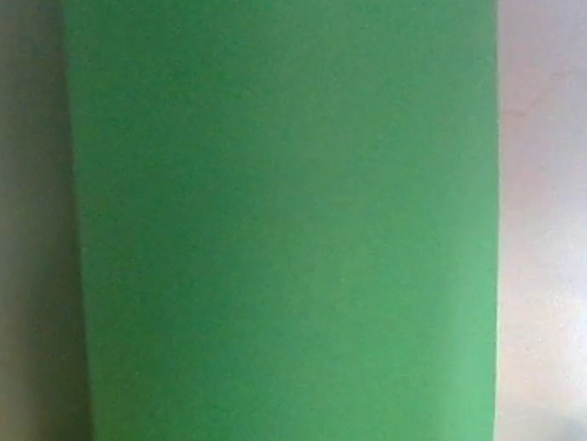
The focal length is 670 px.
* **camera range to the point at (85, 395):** 0.09 meters
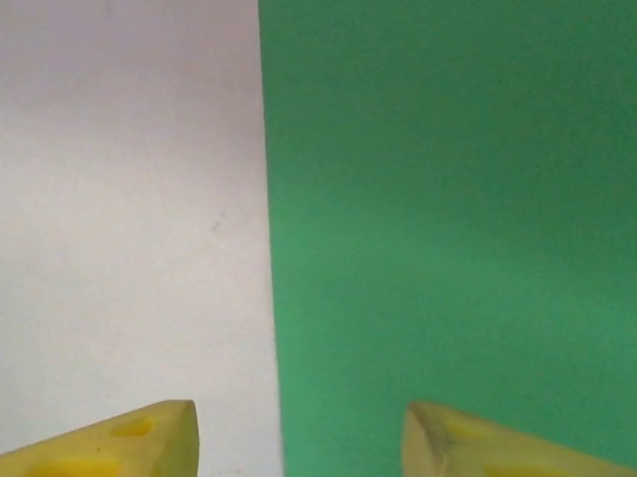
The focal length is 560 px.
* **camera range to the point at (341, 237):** 0.15 meters
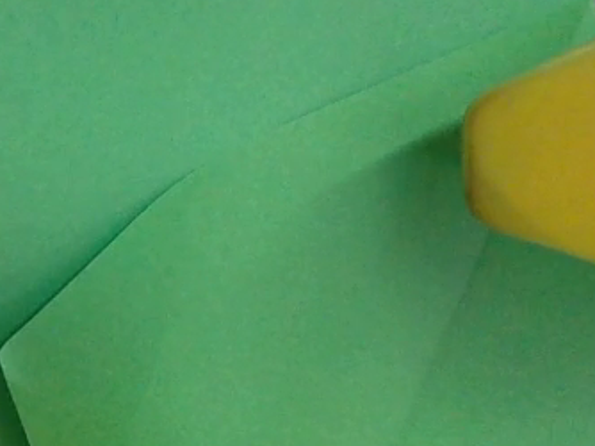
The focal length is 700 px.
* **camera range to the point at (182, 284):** 0.08 meters
